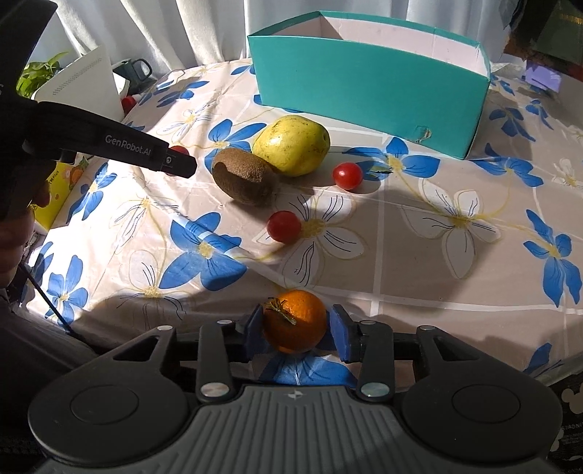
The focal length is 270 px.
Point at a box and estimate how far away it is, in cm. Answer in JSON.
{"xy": [415, 82], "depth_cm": 21.8}
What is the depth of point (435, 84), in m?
0.205
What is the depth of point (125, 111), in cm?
44.5
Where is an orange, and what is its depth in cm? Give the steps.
Location: (294, 318)
Opposite edges: (294, 290), (294, 353)
Apparent size = 353 - 290 = 63 px
True size ≈ 3.1 cm
Depth = focal length · true size / apparent size = 270 · 3.1 / 63 = 13.3 cm
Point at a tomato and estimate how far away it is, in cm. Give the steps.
Location: (347, 175)
Opposite edges: (334, 181), (361, 170)
Apparent size = √((361 - 334)² + (181 - 170)²) = 29 px
True size ≈ 2.7 cm
Depth = focal length · true size / apparent size = 270 · 2.7 / 29 = 25.1 cm
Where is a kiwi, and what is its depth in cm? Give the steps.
Location: (246, 177)
Opposite edges: (233, 199), (253, 154)
Apparent size = √((253 - 233)² + (199 - 154)²) = 49 px
True size ≈ 4.3 cm
Depth = focal length · true size / apparent size = 270 · 4.3 / 49 = 23.7 cm
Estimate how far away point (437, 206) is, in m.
0.229
